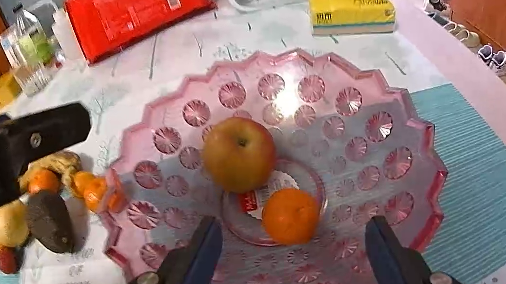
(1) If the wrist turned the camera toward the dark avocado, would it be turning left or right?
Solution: left
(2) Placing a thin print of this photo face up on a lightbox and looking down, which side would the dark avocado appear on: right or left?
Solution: left
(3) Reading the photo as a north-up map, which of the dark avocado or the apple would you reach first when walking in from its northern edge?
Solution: the apple
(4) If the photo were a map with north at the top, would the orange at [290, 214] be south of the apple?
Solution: yes
